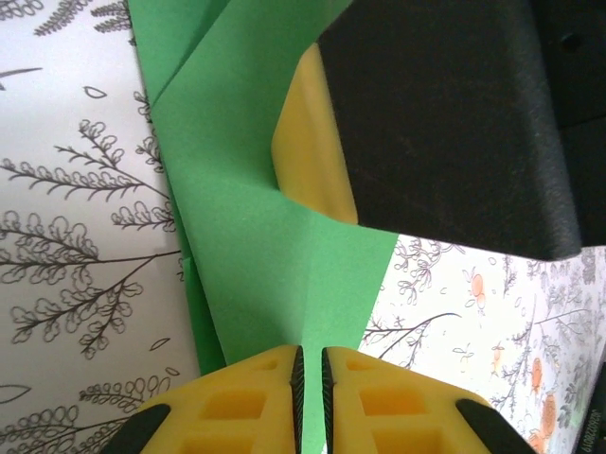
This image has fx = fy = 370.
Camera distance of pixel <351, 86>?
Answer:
6.6 centimeters
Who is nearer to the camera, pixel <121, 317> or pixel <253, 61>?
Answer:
pixel <121, 317>
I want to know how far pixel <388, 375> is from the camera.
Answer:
7.2 centimeters
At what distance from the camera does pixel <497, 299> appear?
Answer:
21.6 centimeters
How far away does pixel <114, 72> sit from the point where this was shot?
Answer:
8.6 centimeters
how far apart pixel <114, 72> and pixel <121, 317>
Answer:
5.7 centimeters
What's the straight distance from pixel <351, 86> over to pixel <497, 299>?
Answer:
19.4 centimeters
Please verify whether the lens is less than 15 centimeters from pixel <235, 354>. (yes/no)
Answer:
yes
